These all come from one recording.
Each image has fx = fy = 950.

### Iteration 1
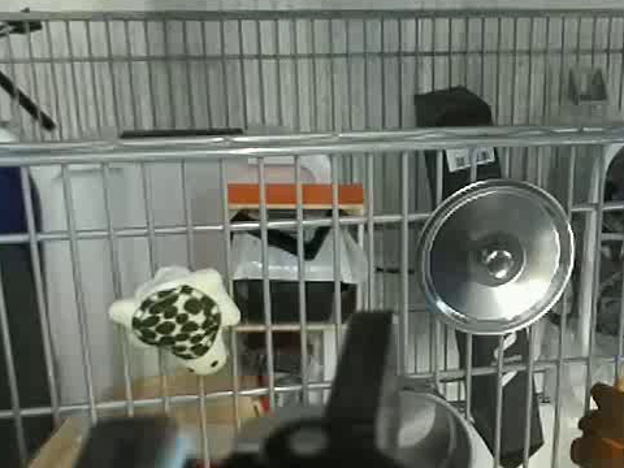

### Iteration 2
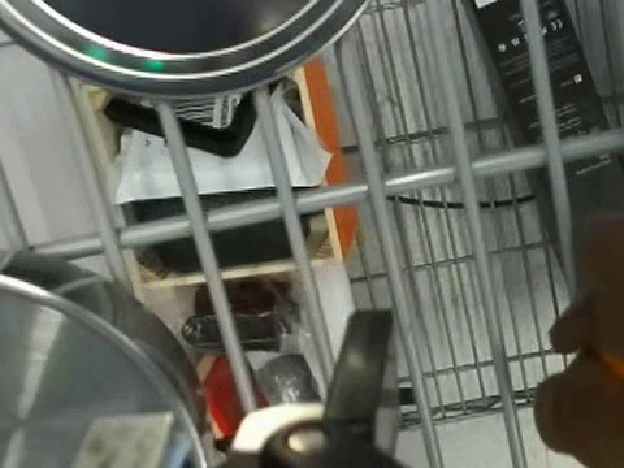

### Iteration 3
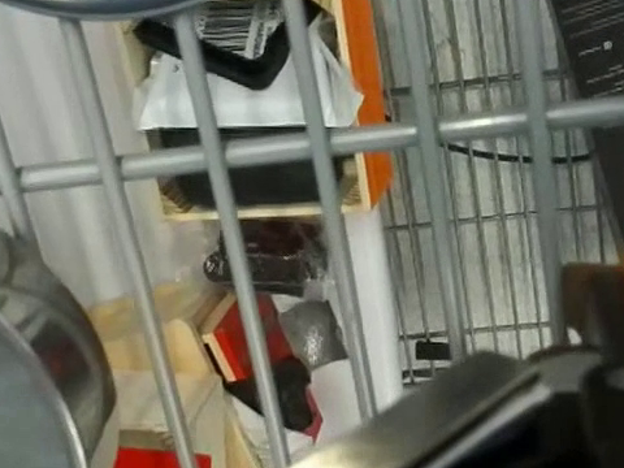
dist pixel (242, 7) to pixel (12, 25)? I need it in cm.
15.9 cm
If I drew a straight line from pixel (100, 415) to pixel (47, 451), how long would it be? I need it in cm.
1.6 cm
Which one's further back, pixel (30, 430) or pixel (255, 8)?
Pixel (255, 8)
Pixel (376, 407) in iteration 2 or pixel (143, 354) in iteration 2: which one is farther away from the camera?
Pixel (143, 354) in iteration 2
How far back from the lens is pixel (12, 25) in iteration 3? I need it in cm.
63.4 cm
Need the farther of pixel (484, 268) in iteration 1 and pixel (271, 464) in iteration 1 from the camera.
Pixel (484, 268) in iteration 1
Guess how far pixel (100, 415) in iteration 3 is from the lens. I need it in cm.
20.6 cm
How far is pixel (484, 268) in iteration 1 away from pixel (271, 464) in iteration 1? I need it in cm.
46.1 cm
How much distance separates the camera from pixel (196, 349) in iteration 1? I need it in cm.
54.0 cm
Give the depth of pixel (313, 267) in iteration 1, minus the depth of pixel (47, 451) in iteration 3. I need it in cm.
74.1 cm
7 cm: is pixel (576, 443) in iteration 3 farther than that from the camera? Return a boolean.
True
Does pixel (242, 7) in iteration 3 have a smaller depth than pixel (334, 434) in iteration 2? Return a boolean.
False
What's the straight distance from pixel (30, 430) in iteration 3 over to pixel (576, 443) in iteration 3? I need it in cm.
13.2 cm
